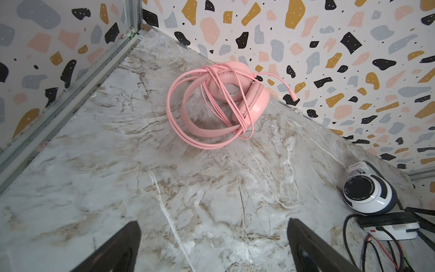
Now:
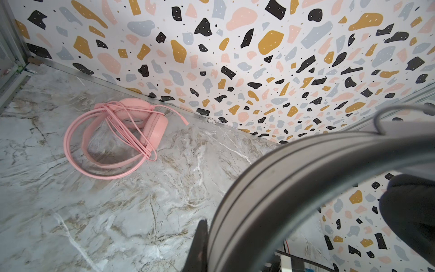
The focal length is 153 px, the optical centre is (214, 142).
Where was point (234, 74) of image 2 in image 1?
[358, 45]
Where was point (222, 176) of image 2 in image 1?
[316, 180]
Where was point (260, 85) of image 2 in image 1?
[393, 64]
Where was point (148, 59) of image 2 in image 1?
[253, 24]
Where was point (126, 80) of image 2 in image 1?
[219, 52]
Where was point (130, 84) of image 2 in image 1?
[221, 58]
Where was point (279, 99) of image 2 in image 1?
[413, 89]
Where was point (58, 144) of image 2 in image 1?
[158, 102]
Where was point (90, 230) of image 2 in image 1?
[180, 200]
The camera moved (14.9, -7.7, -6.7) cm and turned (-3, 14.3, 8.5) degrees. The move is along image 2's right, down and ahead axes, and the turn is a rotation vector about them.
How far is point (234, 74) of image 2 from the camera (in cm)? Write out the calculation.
In image 1: (358, 45)
Lens distortion: small, but non-square pixels can throw off triangulation
Depth ≈ 49.7 cm
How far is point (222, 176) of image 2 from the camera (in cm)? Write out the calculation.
In image 1: (316, 180)
Lens distortion: small
With the camera's turn undone = (316, 180) rotated by (3, -14.3, -8.5) degrees = (271, 157)
Disparity in x = 271 - 222 = 49 px
Pixels from centre = 271 - 214 = 57 px
Depth = (focal length × move right - pixels from centre × move ahead) / disparity = (153 × 14.9 - 57 × (-6.7)) / 49 = (2279.7 - (-381.9)) / 49 = 2661.6 / 49 = 54.3 cm
